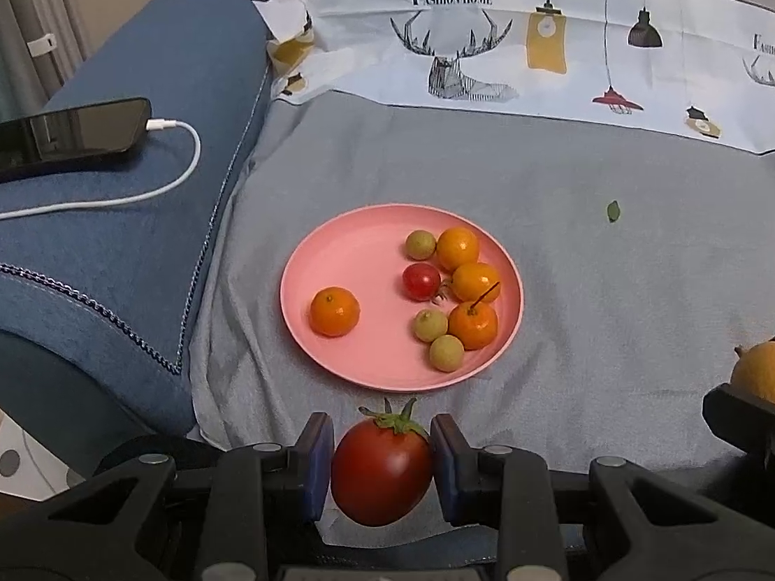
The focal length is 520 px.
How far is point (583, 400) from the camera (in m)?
0.380
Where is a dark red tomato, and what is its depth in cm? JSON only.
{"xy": [384, 458], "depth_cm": 12.8}
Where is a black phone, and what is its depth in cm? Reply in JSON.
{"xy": [77, 136], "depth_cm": 32.6}
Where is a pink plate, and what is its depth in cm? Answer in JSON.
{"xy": [357, 253], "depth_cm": 46.6}
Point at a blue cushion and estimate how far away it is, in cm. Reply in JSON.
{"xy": [105, 291], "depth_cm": 28.8}
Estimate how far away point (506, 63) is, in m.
0.700
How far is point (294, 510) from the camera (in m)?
0.095
